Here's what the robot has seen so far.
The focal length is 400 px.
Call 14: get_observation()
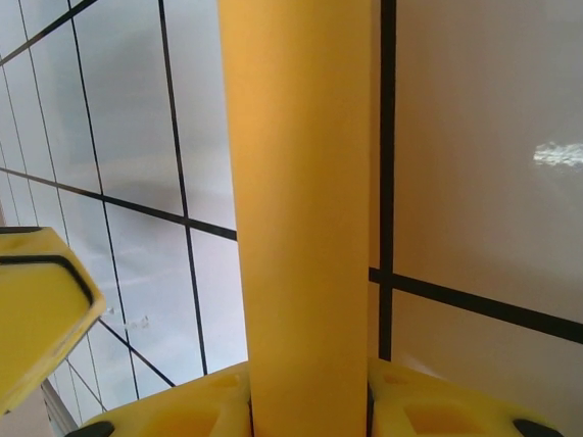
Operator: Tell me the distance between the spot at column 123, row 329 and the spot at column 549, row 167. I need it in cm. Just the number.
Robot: 26.7
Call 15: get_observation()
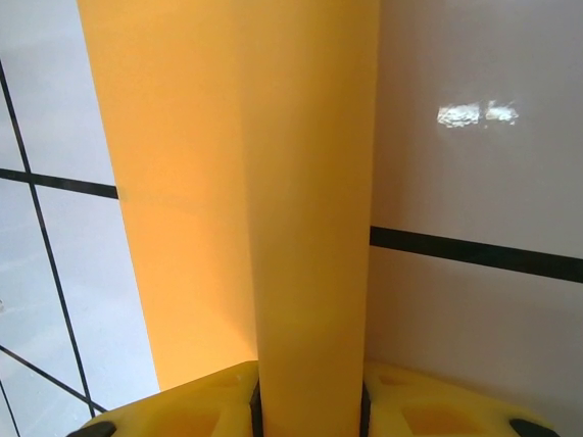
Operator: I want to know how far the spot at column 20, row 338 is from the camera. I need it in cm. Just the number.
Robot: 19.7
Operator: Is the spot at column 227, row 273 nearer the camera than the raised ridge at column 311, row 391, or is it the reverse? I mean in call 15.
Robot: raised ridge at column 311, row 391
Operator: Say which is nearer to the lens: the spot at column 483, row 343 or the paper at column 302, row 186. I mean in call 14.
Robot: paper at column 302, row 186
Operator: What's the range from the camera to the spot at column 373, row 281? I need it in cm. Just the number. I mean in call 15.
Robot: 8.1
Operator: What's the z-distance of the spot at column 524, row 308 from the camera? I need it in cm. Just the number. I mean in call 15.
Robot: 6.6
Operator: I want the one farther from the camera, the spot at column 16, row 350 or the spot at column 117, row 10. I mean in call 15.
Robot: spot at column 16, row 350
